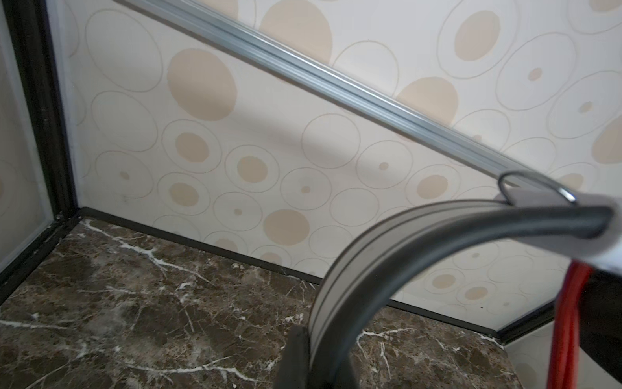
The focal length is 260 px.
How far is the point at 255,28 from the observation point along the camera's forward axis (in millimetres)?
359

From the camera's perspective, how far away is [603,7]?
0.330 meters

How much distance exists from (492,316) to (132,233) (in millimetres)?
972

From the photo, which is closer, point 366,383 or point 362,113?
point 362,113

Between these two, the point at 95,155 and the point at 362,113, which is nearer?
the point at 362,113

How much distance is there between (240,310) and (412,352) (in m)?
0.413

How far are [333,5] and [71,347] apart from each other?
581mm

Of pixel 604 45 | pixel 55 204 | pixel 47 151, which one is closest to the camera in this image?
pixel 604 45

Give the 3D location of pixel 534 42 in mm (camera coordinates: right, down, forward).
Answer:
(307, -195, 357)

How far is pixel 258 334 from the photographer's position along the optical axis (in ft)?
1.680

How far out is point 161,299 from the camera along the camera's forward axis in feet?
1.587

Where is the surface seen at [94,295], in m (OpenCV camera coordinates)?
(-0.359, 0.156, 0.446)

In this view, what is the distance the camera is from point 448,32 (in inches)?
13.94

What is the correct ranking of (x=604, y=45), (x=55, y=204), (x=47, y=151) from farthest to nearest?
1. (x=55, y=204)
2. (x=47, y=151)
3. (x=604, y=45)

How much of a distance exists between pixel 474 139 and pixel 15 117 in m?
0.704

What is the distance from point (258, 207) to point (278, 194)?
54 millimetres

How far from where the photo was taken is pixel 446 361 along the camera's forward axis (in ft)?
2.129

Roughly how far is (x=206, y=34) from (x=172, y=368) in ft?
1.516

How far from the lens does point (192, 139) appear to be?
0.467 meters

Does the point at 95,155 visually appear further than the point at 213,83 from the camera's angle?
Yes

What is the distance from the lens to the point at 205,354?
45.4cm

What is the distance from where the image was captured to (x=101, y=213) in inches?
21.90

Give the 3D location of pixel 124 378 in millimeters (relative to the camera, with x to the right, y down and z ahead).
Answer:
(-273, 250, 393)
